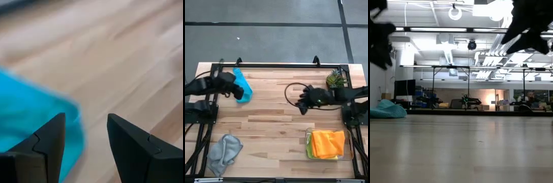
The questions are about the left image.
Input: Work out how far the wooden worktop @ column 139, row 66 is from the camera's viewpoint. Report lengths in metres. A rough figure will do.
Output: It's 0.35 metres away.
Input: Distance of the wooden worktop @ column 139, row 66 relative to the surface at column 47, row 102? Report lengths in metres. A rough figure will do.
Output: 0.20 metres
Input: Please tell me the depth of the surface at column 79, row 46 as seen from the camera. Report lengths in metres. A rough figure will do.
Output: The surface at column 79, row 46 sits about 0.32 metres away.
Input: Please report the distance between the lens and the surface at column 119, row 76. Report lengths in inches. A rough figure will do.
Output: It's roughly 13 inches from the lens.
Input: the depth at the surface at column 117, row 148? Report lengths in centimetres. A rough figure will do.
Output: The depth is 9 centimetres.
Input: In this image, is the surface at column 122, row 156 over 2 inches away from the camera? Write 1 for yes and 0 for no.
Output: 1
